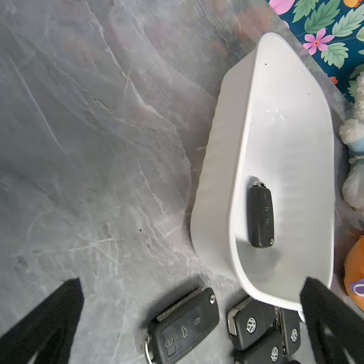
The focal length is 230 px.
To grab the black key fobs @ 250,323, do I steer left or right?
Right, I think.
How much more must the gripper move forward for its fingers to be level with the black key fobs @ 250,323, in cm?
Around 7.0 cm forward.
